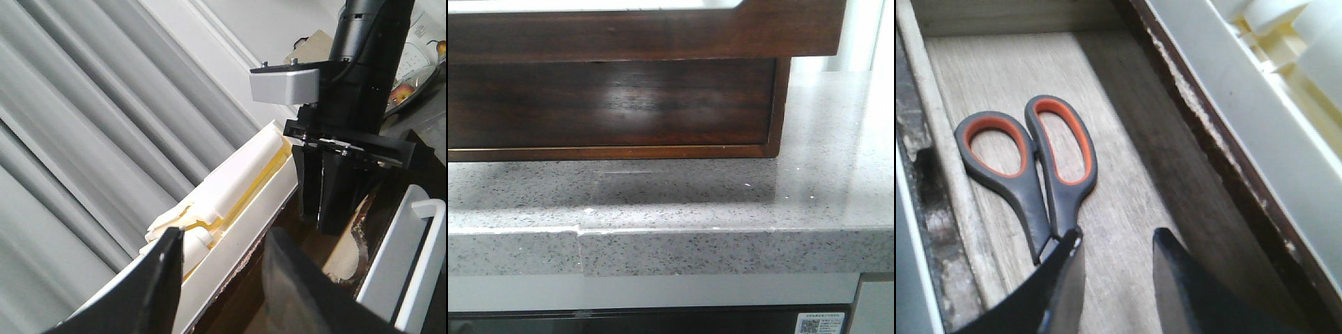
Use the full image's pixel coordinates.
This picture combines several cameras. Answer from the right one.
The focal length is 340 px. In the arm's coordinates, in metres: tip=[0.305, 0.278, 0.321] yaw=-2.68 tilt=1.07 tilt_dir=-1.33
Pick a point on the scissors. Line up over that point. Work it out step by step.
Scissors: at (1031, 163)
Where the gripper would land: (1071, 307)
Offset right in the image ≈ -0.031 m
Offset up in the image ≈ 0.071 m
Image right, in the arm's axes = (cos(yaw), sin(yaw)) = (cos(-2.68), sin(-2.68)) = (-0.895, -0.445)
Image up, in the arm's axes = (-sin(yaw), cos(yaw)) = (0.445, -0.895)
Move = offset right * image right + offset up * image up = -0.031 * (-0.895, -0.445) + 0.071 * (0.445, -0.895) = (0.059, -0.050) m
New position = tip + move = (0.305, 0.278) + (0.059, -0.050) = (0.364, 0.228) m
Length of the move = sqrt(0.059^2 + (-0.050)^2) = 0.077 m
Lined up to begin with (within 0.02 m)? 0.077 >= 0.02, so no
